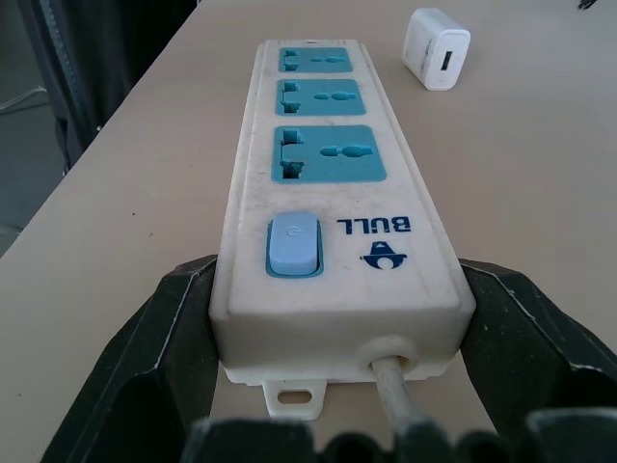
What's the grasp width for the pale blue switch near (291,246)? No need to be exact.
~1 cm
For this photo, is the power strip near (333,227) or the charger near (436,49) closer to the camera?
The power strip
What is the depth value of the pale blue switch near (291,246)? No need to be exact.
~8 cm
